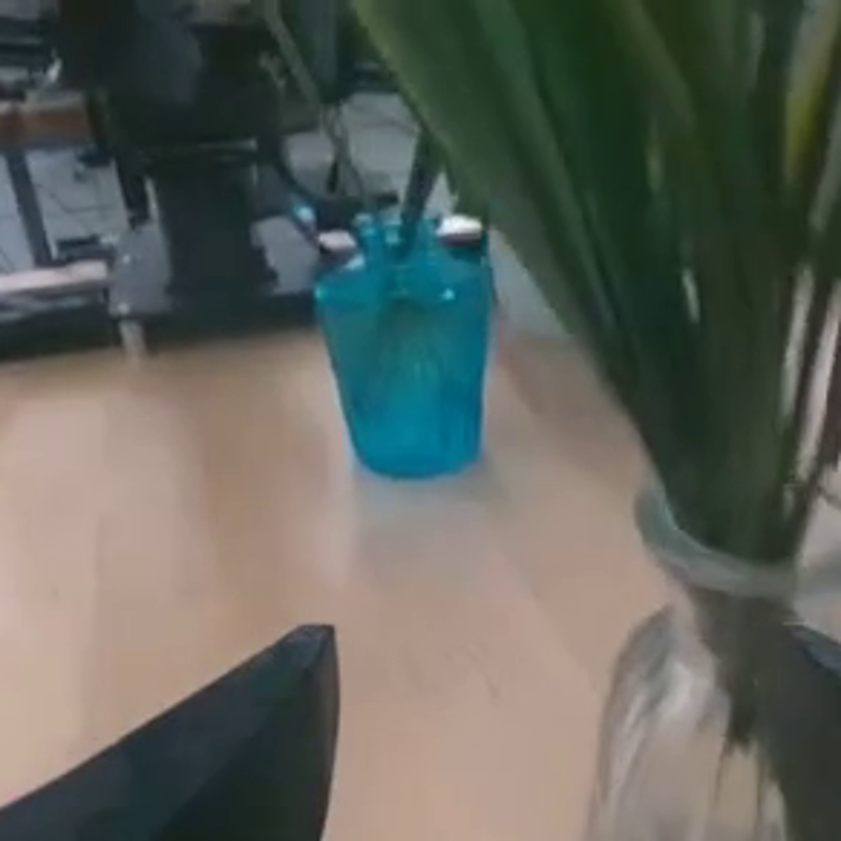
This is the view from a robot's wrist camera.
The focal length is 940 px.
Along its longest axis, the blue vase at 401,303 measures 8.6 centimeters.
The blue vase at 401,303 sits 34.6 centimeters from the camera.
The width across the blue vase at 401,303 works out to 6.1 centimeters.
